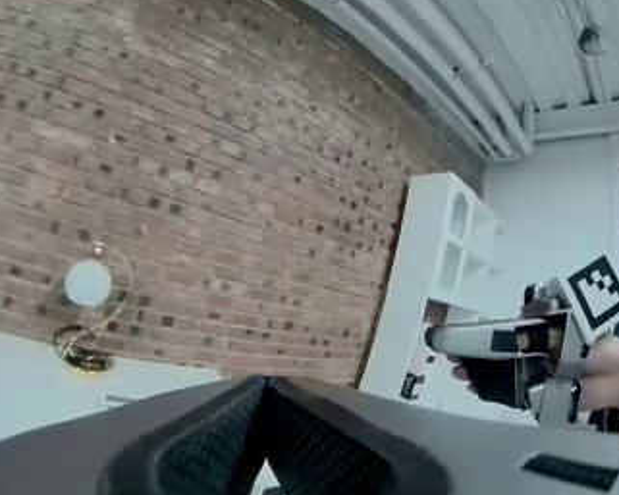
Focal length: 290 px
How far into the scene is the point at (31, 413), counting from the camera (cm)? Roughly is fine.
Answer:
About 42 centimeters from the camera.
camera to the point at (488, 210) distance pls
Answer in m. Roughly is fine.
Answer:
1.82 meters from the camera.
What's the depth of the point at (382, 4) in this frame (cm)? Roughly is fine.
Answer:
The depth is 117 centimeters.
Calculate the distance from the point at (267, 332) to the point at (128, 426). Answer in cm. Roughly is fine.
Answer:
Around 123 centimeters, point to point.
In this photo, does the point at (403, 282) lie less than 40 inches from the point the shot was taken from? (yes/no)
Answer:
no
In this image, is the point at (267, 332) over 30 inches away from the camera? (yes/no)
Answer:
yes
